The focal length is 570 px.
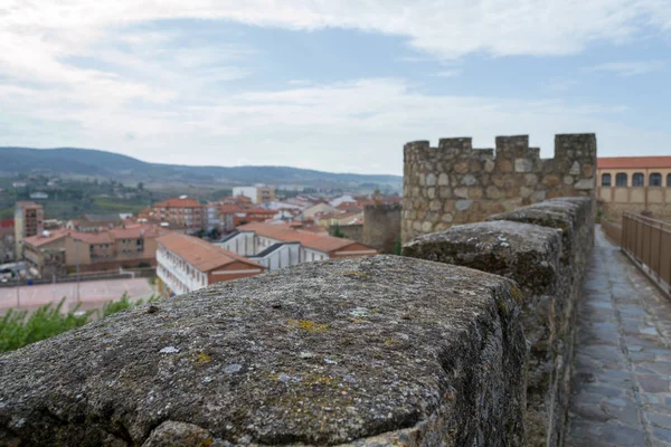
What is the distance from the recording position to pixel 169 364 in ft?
3.06

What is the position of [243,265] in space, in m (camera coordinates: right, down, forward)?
(-4.56, 2.07, 28.00)

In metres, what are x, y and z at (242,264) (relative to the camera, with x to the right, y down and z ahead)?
(-4.62, 2.02, 28.02)

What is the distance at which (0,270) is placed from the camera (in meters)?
73.8

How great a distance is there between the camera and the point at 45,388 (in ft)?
3.12

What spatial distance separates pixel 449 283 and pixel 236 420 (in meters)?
0.94

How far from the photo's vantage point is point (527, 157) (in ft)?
26.2

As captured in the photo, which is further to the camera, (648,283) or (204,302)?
(648,283)

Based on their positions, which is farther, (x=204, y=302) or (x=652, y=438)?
(x=652, y=438)

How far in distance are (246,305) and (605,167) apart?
45.5 meters

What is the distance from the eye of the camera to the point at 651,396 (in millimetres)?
3541

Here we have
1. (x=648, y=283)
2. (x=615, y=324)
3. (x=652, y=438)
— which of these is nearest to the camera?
(x=652, y=438)

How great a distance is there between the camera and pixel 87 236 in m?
65.6

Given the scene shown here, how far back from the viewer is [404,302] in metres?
1.37

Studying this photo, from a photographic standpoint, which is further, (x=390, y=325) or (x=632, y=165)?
(x=632, y=165)

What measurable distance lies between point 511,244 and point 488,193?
20.1ft

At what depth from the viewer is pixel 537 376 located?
2193mm

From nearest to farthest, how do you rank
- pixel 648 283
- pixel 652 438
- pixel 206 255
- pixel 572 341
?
pixel 652 438 → pixel 572 341 → pixel 648 283 → pixel 206 255

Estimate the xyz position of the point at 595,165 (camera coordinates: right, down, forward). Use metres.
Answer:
(3.76, -0.83, 8.20)

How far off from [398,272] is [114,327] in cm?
84

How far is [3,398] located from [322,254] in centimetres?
3284

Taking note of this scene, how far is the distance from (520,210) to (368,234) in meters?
25.7

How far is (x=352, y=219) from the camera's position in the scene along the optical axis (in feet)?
208
